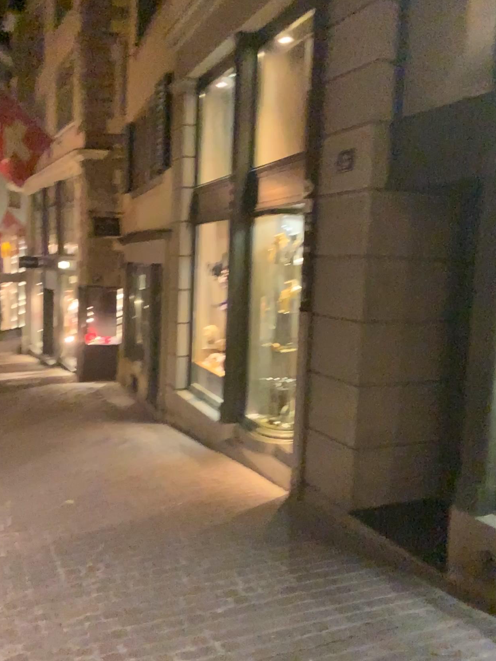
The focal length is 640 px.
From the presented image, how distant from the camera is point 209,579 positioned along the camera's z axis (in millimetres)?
3734

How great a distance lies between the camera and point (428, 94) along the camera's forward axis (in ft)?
13.9

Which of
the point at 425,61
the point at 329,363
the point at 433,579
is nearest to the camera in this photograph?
the point at 433,579

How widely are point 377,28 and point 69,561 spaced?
4.11 meters

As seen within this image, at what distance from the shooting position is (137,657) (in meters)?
2.90

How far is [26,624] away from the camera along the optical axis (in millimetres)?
3180

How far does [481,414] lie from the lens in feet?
12.1

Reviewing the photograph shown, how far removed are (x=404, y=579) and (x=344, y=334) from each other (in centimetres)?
178

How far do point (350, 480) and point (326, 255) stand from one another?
67.8 inches

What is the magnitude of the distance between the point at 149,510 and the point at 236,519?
0.70 metres

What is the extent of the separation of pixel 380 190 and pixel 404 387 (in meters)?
1.51

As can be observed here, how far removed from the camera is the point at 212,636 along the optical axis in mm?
3090

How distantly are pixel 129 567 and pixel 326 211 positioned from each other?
287cm

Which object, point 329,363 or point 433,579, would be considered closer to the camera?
point 433,579

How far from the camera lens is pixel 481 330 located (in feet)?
12.0

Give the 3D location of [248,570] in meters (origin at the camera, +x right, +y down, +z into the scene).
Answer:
(0.00, 1.46, 3.87)

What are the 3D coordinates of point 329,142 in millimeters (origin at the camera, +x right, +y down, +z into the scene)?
(606, -1398, 4746)

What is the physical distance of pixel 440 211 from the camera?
441 centimetres

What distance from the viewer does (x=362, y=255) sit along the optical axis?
15.1 ft

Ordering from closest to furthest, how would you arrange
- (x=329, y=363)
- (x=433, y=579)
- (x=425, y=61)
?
(x=433, y=579), (x=425, y=61), (x=329, y=363)

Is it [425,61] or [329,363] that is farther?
[329,363]

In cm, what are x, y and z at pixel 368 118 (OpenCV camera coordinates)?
(85, -151, 453)
